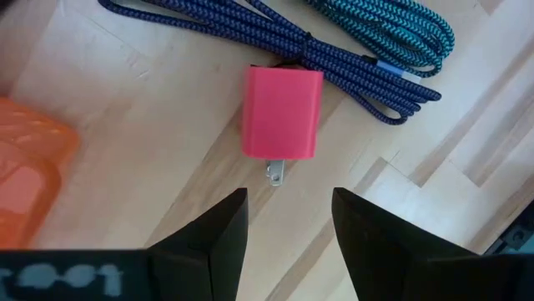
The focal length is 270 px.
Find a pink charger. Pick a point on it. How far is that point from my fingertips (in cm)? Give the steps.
Where the fingertips would meet: pixel (293, 200), depth ≈ 11.0 cm
Pink charger: pixel (282, 96), depth ≈ 11.4 cm
Ahead = object depth − fingertip depth = 11.4 − 11.0 = 0.4 cm
Right of the fingertips ≈ -0.4 cm
Down from the fingertips ≈ -4.3 cm
Distance = √(ahead² + right² + down²) = √(0.4² + (-0.4)² + (-4.3)²) = 4.3 cm
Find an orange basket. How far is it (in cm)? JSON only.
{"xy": [32, 161], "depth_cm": 8.1}
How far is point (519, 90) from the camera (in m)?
0.18
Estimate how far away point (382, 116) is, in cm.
15.9
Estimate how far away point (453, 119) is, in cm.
17.6
